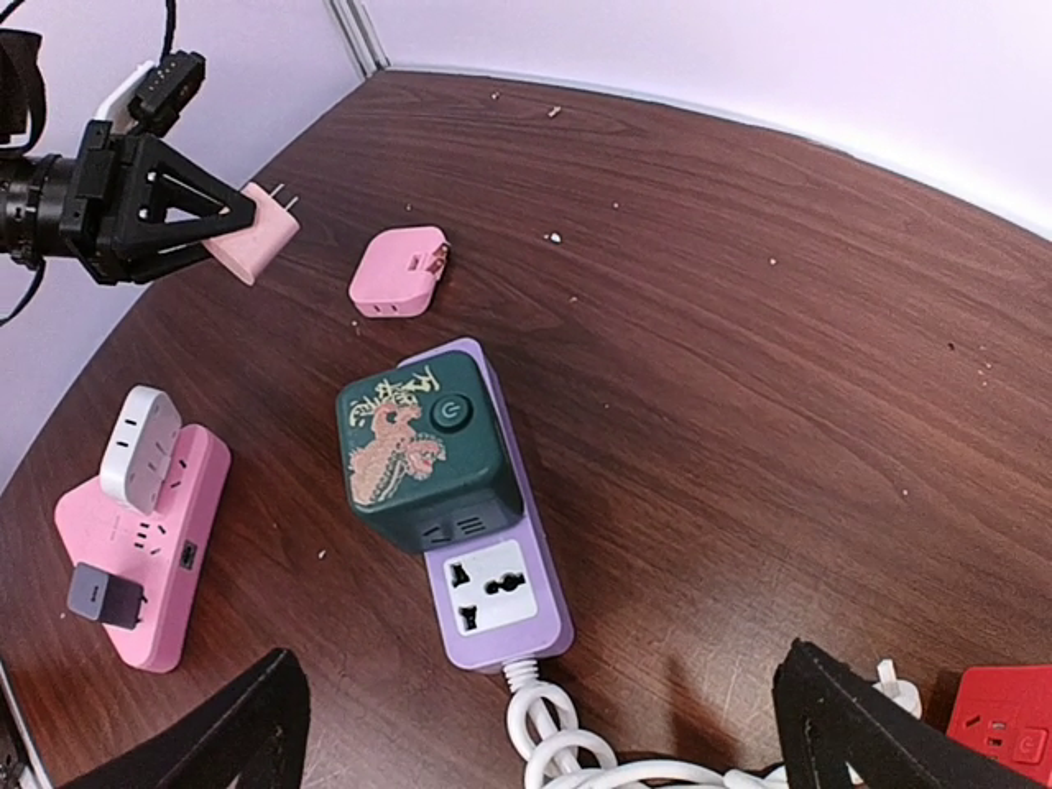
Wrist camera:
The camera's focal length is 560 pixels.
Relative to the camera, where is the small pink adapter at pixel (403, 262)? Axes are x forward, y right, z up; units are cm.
[34.8, -8.4, 8.3]

